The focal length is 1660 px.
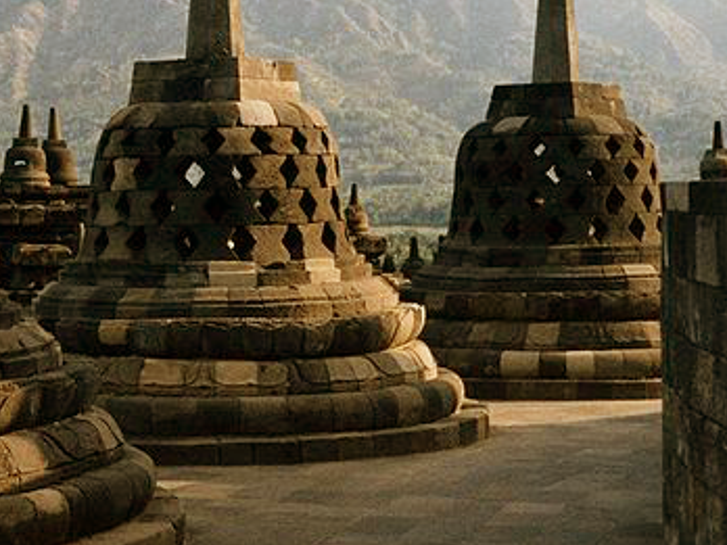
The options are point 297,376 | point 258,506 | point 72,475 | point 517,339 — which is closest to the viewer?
point 72,475

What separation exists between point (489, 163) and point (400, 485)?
22.1 feet

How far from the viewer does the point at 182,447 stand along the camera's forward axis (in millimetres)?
11660

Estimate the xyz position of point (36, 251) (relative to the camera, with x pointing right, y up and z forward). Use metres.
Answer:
(-4.17, 0.25, 20.93)

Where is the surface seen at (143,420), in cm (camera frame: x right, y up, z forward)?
(-158, -107, 1187)

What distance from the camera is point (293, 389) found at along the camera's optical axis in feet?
39.8

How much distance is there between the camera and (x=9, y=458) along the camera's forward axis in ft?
26.1

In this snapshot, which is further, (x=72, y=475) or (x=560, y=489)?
(x=560, y=489)

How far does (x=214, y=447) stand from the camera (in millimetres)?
11685

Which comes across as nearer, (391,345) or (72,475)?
(72,475)

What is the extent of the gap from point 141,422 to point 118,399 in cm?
30

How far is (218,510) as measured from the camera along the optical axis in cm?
983

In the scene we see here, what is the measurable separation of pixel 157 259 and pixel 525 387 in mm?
4718

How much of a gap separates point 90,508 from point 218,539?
3.20 feet

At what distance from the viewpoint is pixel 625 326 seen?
16.4 m

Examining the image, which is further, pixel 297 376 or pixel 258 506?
pixel 297 376

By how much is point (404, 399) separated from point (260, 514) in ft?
9.80

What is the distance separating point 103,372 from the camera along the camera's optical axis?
12310 mm

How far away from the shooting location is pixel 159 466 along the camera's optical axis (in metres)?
11.6

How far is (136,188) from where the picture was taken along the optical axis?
12961mm

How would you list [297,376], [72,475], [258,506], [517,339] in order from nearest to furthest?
1. [72,475]
2. [258,506]
3. [297,376]
4. [517,339]

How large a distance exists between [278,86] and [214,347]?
8.09 ft

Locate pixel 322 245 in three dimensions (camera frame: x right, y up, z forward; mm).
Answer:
(-323, 214, 13161)
